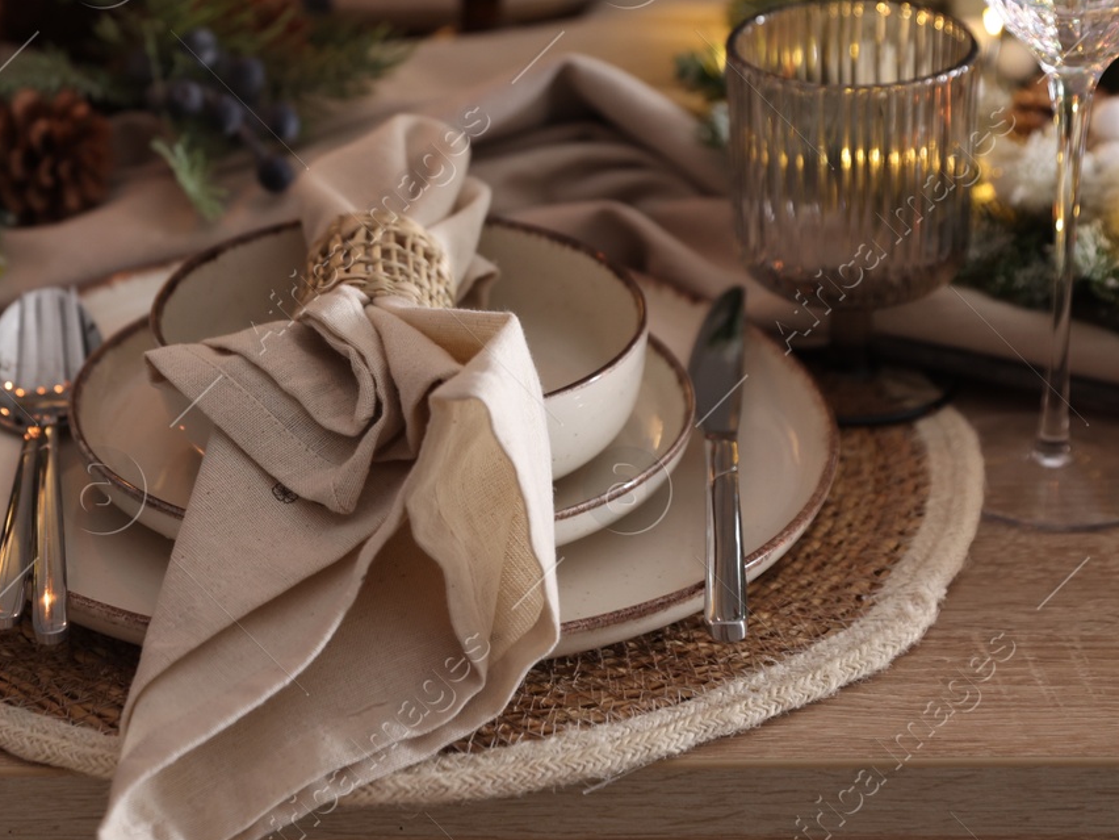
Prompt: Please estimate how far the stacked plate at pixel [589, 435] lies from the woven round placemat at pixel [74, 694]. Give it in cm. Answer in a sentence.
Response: The stacked plate at pixel [589, 435] and the woven round placemat at pixel [74, 694] are 16.5 cm apart.

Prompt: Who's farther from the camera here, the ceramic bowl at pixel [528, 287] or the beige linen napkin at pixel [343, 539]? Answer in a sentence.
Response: Of the ceramic bowl at pixel [528, 287] and the beige linen napkin at pixel [343, 539], the more distant from the viewpoint is the ceramic bowl.

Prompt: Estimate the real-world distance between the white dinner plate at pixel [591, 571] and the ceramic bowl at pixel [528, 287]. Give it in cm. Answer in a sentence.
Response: From the white dinner plate at pixel [591, 571] to the ceramic bowl at pixel [528, 287] it is 13.3 cm.

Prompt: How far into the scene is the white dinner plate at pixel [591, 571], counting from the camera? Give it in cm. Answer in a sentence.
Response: The scene depth at the white dinner plate at pixel [591, 571] is 86.4 cm.

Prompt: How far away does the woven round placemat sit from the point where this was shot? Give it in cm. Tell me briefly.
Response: The woven round placemat sits 83.9 cm from the camera.

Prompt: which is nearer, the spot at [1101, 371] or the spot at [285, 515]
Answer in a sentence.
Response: Comparing the spot at [1101, 371] and the spot at [285, 515], the smaller distance from the camera belongs to the spot at [285, 515].

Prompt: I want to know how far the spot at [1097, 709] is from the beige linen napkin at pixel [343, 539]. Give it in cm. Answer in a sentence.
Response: Going straight from the spot at [1097, 709] to the beige linen napkin at pixel [343, 539] covers 21.7 cm.

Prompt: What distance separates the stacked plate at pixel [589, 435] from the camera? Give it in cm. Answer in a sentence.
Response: The distance between the lens and the stacked plate at pixel [589, 435] is 86.9 cm.

